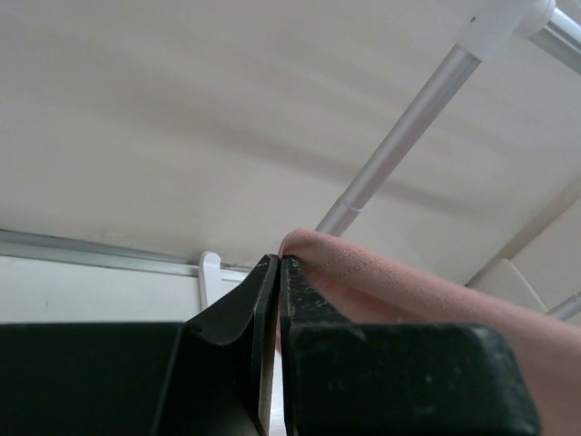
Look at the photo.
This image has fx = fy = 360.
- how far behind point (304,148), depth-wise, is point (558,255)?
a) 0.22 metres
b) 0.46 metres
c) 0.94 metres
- a)
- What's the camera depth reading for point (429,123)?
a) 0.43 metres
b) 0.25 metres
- b)
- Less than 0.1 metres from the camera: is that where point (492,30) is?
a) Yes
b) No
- b)
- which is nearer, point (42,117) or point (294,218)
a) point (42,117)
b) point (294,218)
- a)
